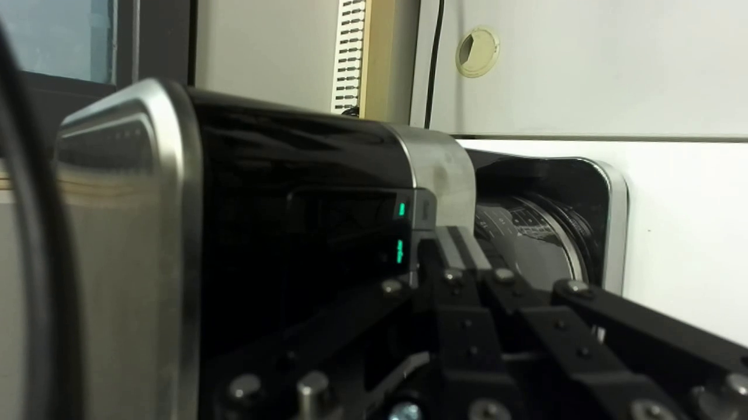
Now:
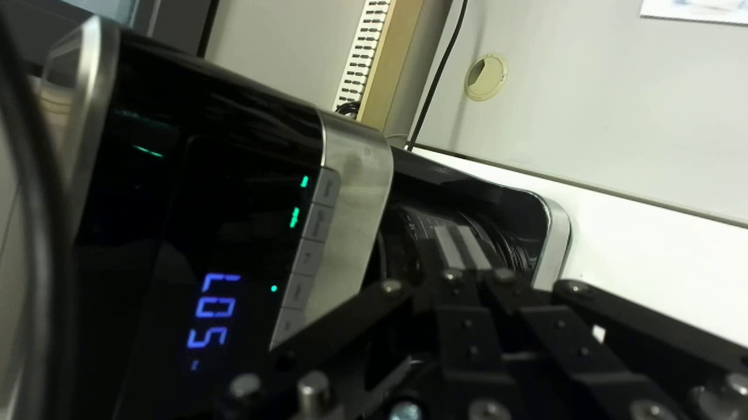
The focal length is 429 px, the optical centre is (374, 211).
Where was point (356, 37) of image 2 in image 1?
[338, 41]
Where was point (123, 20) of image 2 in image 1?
[103, 78]
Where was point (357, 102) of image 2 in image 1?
[356, 107]
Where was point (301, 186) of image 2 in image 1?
[399, 215]
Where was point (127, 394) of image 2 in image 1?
out of view
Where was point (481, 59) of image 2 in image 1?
[468, 35]
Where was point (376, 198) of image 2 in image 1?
[466, 205]
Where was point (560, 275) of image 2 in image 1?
[625, 235]
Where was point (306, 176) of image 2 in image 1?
[402, 203]
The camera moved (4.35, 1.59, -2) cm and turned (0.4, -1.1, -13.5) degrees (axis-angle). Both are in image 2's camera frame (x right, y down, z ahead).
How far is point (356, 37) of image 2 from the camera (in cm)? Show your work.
In image 1: (338, 41)
Lens distortion: small
Corrected for the turn = (338, 41) rotated by (-0.4, 1.1, 13.5) degrees = (386, 42)
Disparity in x = 386 - 356 = 30 px
Pixels from centre = 386 - 374 = 12 px
Depth = (focal length * move right - pixels from centre * move ahead) / disparity = (429 * 4.35 - 12 * (-2)) / 30 = (1866.15 - (-24)) / 30 = 1890.15 / 30 = 63.0 cm
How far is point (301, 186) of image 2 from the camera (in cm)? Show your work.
In image 1: (399, 215)
Lens distortion: small
Corrected for the turn = (399, 215) rotated by (-0.4, 1.1, 13.5) degrees = (405, 225)
Disparity in x = 405 - 301 = 104 px
Pixels from centre = 405 - 374 = 31 px
Depth = (focal length * move right - pixels from centre * move ahead) / disparity = (429 * 4.35 - 31 * (-2)) / 104 = (1866.15 - (-62)) / 104 = 1928.15 / 104 = 18.5 cm
